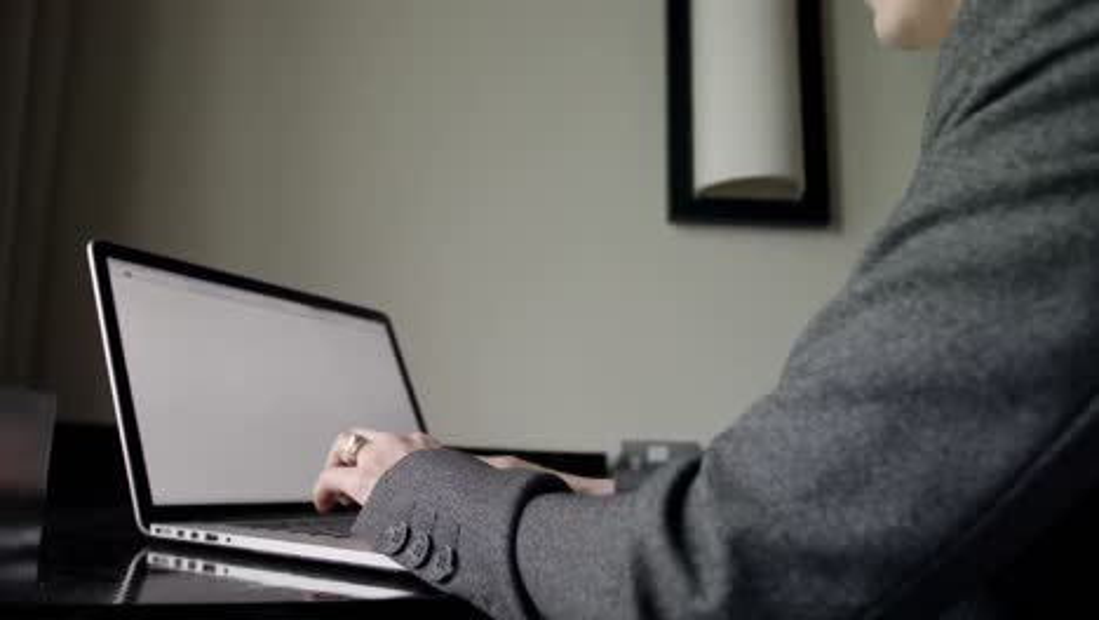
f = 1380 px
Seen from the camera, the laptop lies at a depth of 1.145 m.
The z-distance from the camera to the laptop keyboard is 1.035 m.
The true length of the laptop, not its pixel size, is 0.370 m.
